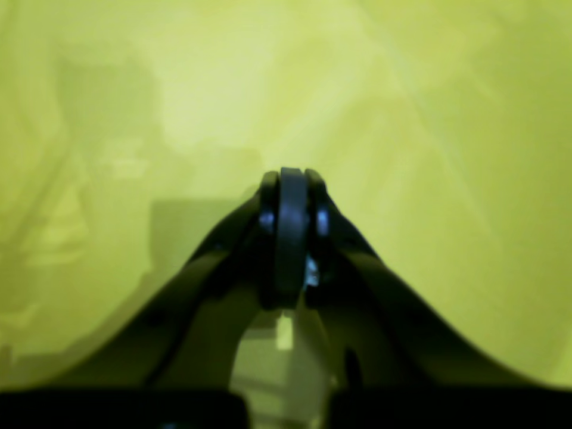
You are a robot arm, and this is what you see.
> What's the extra depth of point (329, 39) beyond point (532, 331)? Tell me briefly.
It's 2.3 centimetres deeper.
> Next: point (222, 248) or point (386, 34), which is closer to the camera? Tell me briefly.
I'd say point (222, 248).
> distance camera point (193, 20)
Tell me briefly.
Depth: 16.2 centimetres.
> How far into the scene is point (198, 93), counting from the camera? Tell me briefly.
Depth: 15.5 centimetres.
> Now find how far point (532, 331) is from point (386, 34). Tell me briefly.
I get 16.1 centimetres.
> Could you estimate how far point (340, 140) is from the camera? Tell me briefly.
Somewhere near 15.8 centimetres.
> Kindly provide the distance between point (198, 93) and point (193, 20). Tell me briefly.
Around 4.0 centimetres.
